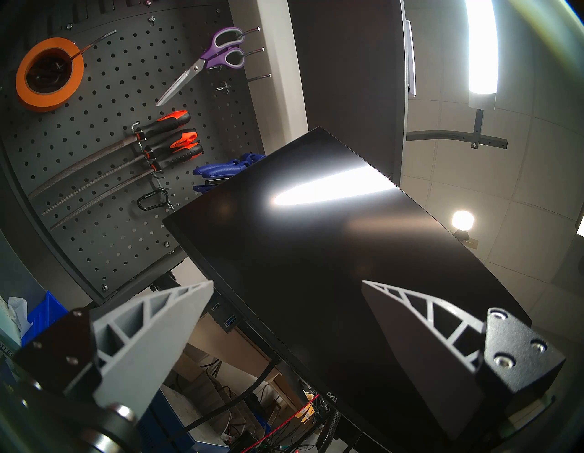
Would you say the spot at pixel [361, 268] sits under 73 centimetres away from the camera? yes
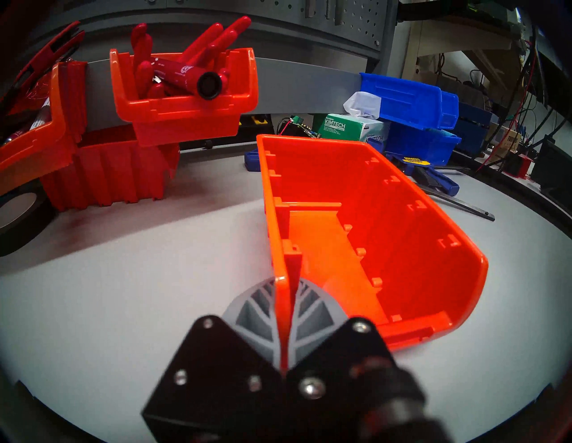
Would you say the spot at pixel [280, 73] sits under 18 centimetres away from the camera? no
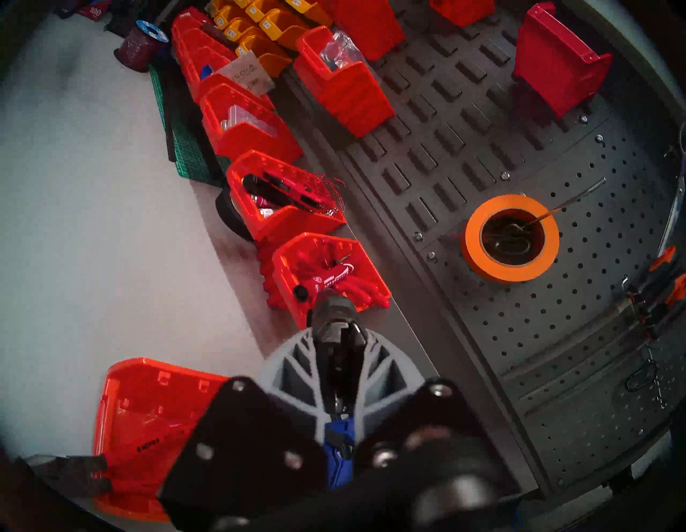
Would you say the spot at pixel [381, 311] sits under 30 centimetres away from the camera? no
